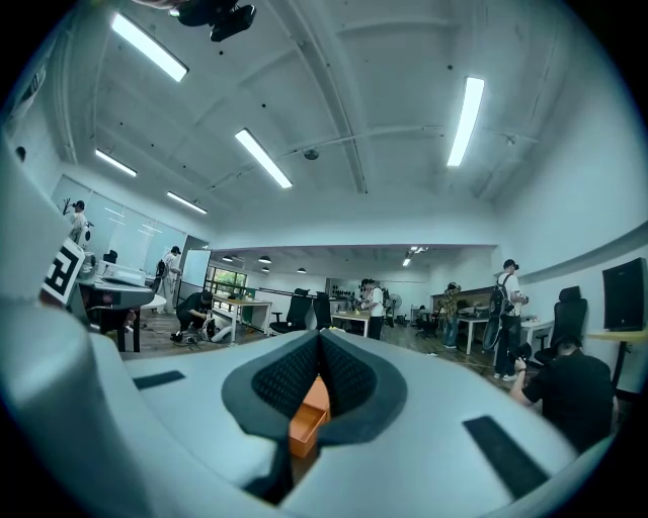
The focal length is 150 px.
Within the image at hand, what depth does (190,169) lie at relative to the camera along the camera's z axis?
9.629 feet

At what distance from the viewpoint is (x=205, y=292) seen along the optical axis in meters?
2.333

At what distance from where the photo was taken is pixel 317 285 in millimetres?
5516

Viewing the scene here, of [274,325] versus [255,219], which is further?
[255,219]

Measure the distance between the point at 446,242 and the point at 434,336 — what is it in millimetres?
3361

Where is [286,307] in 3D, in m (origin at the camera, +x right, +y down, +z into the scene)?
(-0.789, 1.113, 3.195)

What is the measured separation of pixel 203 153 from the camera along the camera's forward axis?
2.515 meters

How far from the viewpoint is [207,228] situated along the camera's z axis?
462.3 cm

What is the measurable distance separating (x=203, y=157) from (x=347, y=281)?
18.415ft

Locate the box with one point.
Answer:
(306, 426)

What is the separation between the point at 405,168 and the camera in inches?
96.88

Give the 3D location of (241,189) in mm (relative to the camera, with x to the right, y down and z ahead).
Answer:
(-2280, -1891, 3825)

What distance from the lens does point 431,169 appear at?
90.25 inches

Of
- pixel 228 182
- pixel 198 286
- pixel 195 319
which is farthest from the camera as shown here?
pixel 228 182

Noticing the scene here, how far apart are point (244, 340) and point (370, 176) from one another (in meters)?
4.073

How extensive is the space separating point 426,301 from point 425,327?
0.891m

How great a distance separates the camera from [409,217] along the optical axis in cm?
272.4
